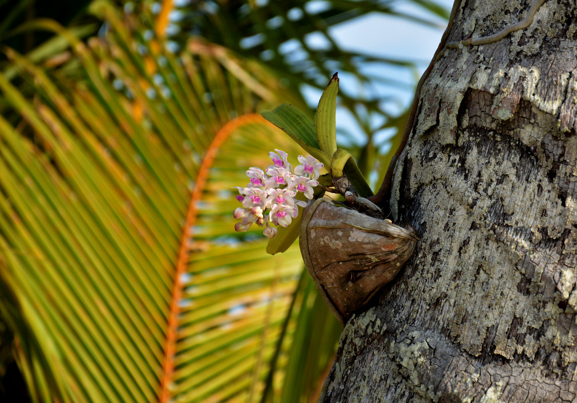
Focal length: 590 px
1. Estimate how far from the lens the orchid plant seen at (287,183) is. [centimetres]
It's 70.9 centimetres away.
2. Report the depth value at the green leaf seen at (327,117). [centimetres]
I'd say 74.0 centimetres.
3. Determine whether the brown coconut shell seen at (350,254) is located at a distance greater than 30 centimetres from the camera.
Yes
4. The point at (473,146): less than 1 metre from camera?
Yes
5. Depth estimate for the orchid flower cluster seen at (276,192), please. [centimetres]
70.5 centimetres from the camera.
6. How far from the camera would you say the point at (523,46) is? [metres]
It's 0.646 metres away.
